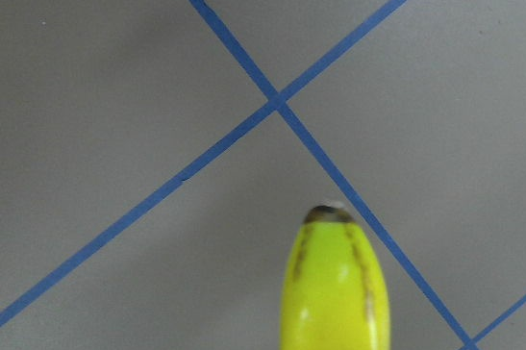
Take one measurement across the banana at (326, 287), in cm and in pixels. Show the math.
Actual size: about 4.0 cm
Endpoints: (283, 287), (385, 287)
Apparent size = 385 - 283 = 102 px
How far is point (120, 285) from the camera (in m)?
0.392
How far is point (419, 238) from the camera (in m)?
0.469
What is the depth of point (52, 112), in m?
0.333
